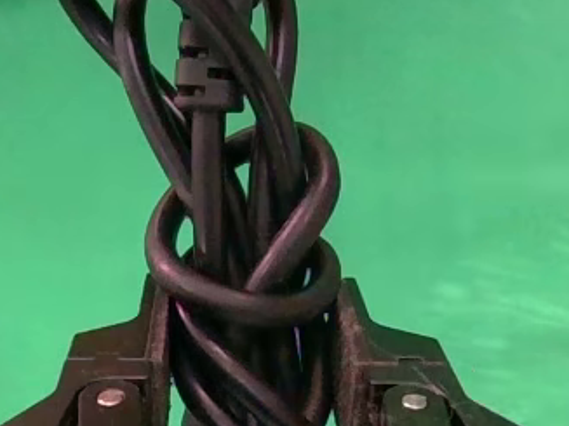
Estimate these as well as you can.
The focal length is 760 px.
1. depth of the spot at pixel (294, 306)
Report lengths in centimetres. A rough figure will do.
Approx. 14 centimeters.
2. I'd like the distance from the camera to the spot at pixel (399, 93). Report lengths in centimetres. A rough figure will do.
Approx. 34 centimeters.
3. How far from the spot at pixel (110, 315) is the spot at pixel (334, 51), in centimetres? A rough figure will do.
Approx. 16 centimeters.
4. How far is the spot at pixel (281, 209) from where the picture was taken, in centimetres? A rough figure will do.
Approx. 15 centimeters.
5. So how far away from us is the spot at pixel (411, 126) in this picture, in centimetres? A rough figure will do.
Approx. 34 centimeters.
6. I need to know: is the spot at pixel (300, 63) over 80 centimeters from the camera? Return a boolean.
False
